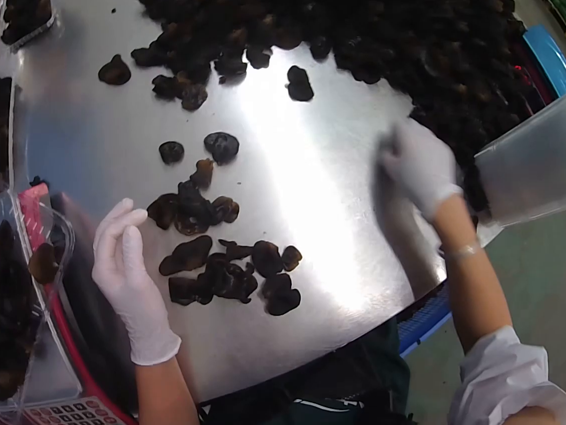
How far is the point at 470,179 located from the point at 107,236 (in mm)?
495

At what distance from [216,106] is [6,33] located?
45.0 cm

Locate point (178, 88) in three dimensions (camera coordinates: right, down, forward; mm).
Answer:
(-128, -155, 346)

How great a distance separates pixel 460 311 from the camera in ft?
1.057

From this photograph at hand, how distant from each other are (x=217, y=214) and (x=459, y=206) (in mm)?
277

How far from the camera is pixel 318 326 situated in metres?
0.351

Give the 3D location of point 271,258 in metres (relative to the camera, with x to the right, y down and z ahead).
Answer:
(-0.012, 0.051, 0.339)

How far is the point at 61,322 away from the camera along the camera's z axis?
0.750ft

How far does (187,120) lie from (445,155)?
1.065ft

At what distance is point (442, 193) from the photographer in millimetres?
308

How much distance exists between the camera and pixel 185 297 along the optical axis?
0.321 m

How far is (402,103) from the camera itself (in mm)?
423

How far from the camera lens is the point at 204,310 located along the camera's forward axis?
33.5 centimetres

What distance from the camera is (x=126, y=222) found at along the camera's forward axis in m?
0.258

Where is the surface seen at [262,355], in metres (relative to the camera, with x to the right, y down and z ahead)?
(-0.019, 0.169, 0.334)

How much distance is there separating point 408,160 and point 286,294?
0.676 feet

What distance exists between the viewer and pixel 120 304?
245 mm

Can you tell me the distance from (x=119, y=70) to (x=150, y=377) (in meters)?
0.384
